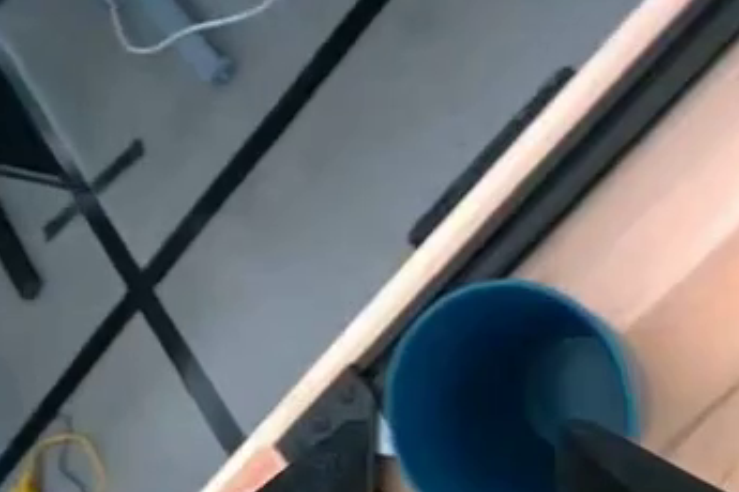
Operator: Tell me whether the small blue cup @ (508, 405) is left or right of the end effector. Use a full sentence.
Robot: In this image, the small blue cup @ (508, 405) sits on the gripper's right.
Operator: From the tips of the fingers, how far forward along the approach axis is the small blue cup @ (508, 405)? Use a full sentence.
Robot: Ignoring sideways offset, the small blue cup @ (508, 405) is ahead of the fingertips along the gripper's pointing direction by 169 mm.
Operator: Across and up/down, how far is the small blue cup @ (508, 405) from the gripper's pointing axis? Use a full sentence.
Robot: The sideways and vertical offset from the gripper's axis to the small blue cup @ (508, 405) is 32 mm right and 74 mm down.
